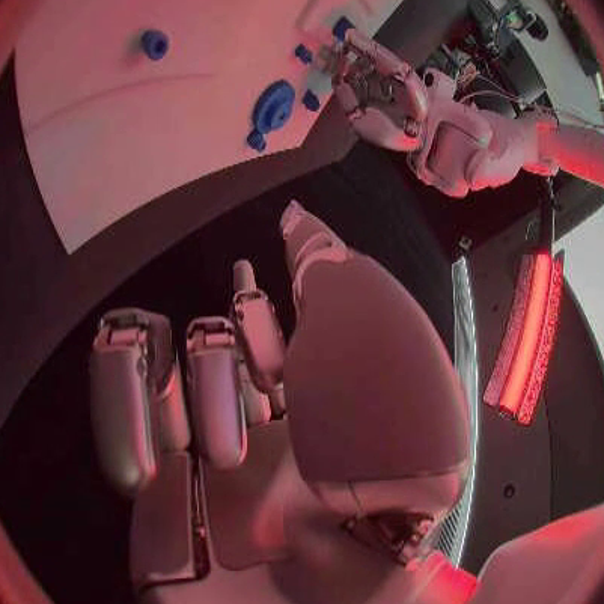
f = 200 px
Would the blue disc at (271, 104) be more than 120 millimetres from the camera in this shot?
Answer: Yes
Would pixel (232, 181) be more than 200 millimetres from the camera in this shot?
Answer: Yes
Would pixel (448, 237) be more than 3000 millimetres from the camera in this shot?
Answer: No
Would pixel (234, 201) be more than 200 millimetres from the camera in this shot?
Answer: Yes
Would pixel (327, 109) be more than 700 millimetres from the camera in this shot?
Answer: No
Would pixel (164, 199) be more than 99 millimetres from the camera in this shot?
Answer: Yes
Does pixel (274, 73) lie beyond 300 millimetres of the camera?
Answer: No
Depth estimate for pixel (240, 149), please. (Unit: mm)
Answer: 237
